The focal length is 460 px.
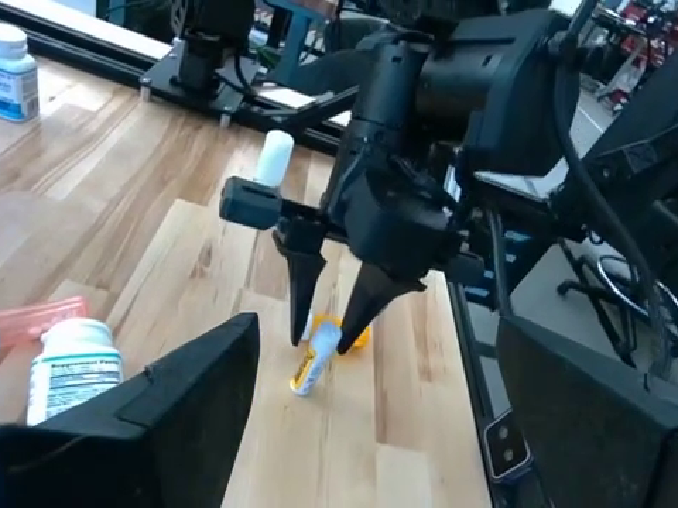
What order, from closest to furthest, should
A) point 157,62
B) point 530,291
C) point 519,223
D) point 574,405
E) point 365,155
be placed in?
1. point 574,405
2. point 365,155
3. point 157,62
4. point 519,223
5. point 530,291

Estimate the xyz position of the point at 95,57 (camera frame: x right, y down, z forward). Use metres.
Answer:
(-0.326, -0.264, 0.614)

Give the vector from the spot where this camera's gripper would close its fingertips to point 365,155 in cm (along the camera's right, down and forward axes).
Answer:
(0.4, -7.9, 16.5)

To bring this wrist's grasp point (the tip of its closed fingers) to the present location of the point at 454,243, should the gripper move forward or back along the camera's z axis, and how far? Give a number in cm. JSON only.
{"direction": "forward", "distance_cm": 16.2}

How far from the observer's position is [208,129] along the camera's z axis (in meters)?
0.605

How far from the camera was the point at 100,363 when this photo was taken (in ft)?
0.920

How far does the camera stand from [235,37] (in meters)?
0.591

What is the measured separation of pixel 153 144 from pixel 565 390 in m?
0.547

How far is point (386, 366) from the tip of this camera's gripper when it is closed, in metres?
0.311

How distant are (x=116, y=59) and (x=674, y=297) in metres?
2.719

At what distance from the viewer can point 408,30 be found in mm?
281

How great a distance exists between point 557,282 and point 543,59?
2.290 metres

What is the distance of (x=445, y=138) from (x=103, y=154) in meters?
0.382

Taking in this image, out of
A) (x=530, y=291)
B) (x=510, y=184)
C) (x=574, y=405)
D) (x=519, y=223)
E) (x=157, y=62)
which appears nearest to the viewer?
(x=574, y=405)

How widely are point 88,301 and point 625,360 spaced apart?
226.2 centimetres

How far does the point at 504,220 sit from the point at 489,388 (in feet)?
1.181

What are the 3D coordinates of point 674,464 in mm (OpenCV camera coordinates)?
(43, 27, 57)

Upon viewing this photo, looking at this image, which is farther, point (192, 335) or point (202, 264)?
point (202, 264)

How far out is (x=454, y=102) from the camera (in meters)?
0.258

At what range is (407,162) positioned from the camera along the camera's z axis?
11.11 inches

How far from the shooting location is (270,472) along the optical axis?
0.304 metres

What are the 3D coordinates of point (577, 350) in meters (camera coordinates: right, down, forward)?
(0.044, 0.018, 0.084)

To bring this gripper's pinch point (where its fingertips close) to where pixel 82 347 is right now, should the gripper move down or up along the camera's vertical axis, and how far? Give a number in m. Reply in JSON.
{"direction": "down", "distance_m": 0.038}

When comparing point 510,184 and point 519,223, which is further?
point 510,184

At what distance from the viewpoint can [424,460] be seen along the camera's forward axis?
13.77 inches

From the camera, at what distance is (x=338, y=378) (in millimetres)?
381

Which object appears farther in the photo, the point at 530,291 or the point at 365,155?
the point at 530,291
